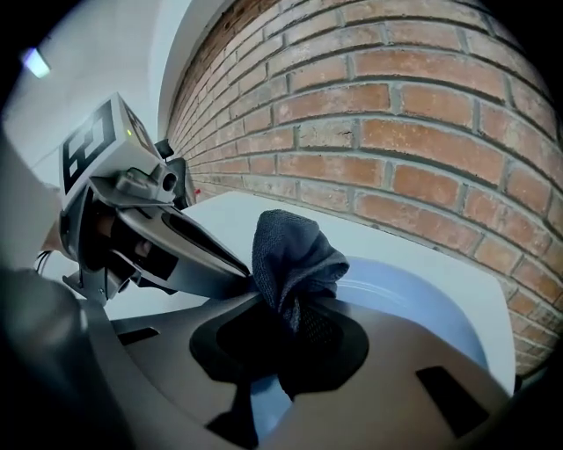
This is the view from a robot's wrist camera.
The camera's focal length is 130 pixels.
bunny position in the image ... can't see any bunny
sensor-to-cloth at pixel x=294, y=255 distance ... 9.8 cm
